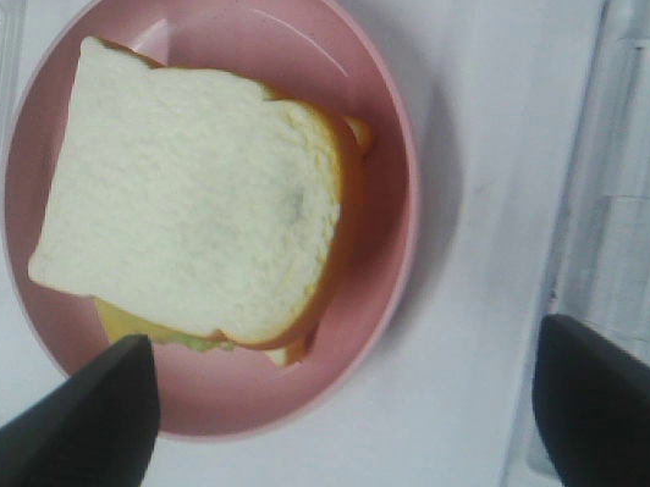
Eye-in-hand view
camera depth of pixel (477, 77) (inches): 9.7
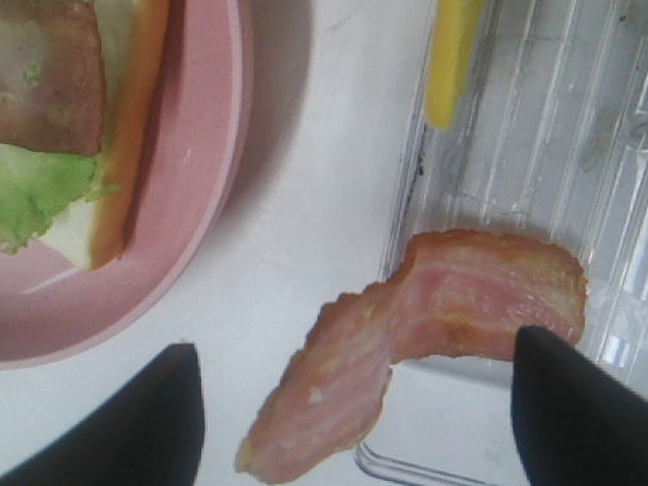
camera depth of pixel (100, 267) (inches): 9.0
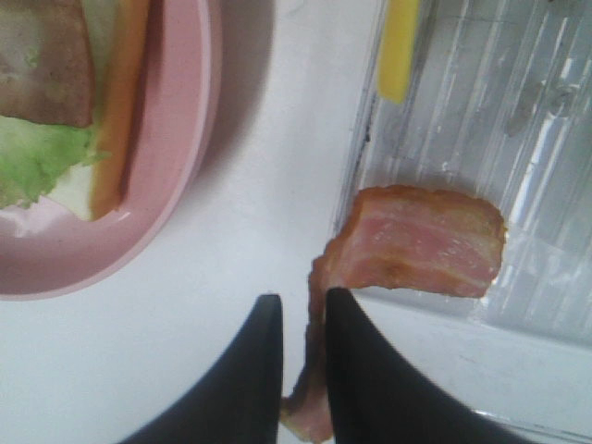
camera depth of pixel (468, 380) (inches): 8.1
